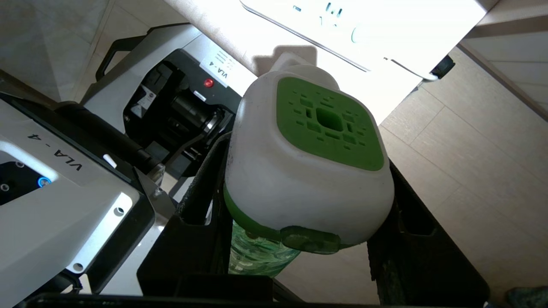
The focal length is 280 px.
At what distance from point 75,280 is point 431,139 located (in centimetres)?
119.3

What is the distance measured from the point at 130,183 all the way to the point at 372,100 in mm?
311

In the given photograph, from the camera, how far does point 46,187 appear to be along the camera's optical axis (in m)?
0.256

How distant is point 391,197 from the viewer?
0.268ft

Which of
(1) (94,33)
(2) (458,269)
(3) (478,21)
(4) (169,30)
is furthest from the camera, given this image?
(1) (94,33)

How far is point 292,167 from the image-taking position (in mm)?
71

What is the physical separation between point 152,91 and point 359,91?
0.746 metres

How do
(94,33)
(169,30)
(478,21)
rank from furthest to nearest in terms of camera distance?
(94,33), (169,30), (478,21)

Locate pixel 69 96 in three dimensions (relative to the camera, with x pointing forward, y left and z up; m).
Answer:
(1.144, 0.844, 0.232)

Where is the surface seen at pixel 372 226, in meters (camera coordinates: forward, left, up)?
(0.080, -0.029, -0.022)

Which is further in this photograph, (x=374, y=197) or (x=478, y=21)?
(x=478, y=21)

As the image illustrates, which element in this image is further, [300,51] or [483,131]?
[483,131]

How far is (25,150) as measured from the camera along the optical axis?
27.5 cm

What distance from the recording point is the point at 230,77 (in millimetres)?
839

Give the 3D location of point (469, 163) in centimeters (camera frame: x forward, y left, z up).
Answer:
(112.2, -80.8, -4.7)

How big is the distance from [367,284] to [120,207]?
135.0 cm

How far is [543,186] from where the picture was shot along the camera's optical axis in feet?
3.653

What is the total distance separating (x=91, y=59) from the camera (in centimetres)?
108.0

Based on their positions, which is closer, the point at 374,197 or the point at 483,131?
the point at 374,197

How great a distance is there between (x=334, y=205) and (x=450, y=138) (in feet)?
4.080

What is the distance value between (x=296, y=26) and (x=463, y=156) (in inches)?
44.15

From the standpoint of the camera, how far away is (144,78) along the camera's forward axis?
0.844 meters

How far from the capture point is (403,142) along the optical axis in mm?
1127
